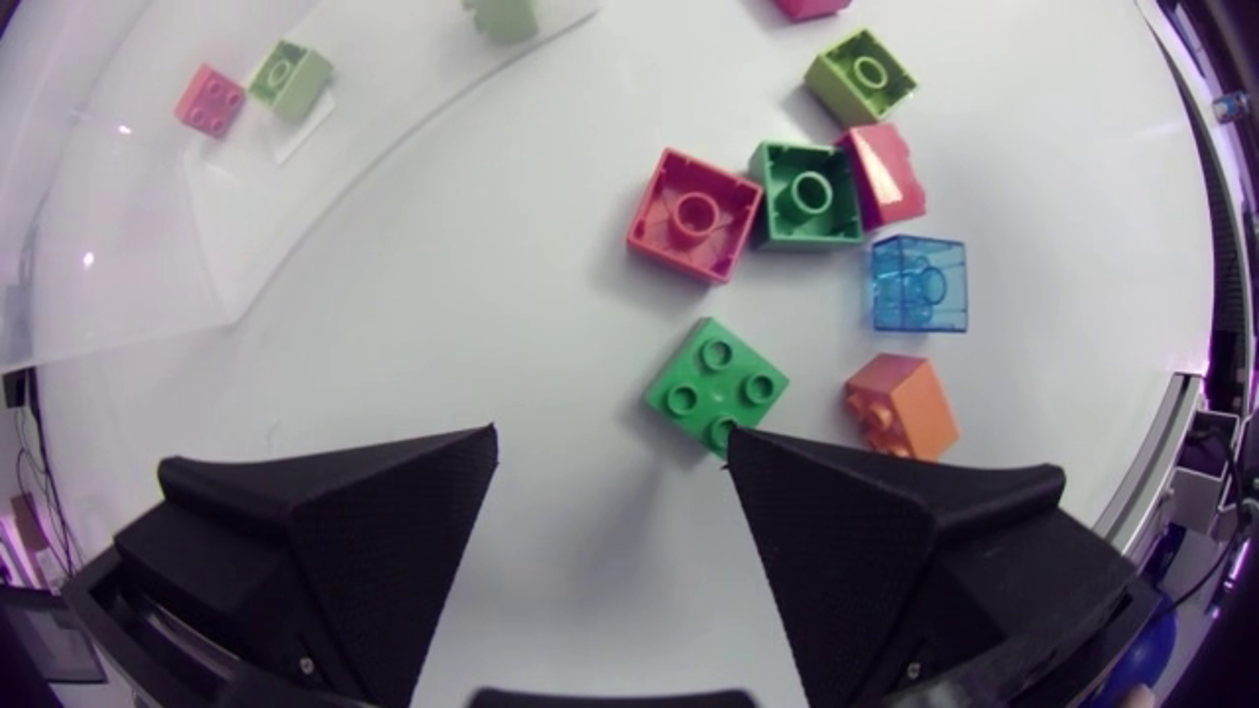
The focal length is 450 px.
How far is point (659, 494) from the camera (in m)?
0.14
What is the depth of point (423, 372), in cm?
14.9
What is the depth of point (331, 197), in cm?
15.2
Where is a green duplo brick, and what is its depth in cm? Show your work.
Position in the image: (717, 386)
Edge pixels: (683, 429), (747, 347)
Size in the image = √((747 - 683)² + (429 - 347)²) = 104 px
Real size ≈ 3.0 cm
Depth = focal length × real size / size in the image = 450 × 3.0 / 104 = 13.0 cm
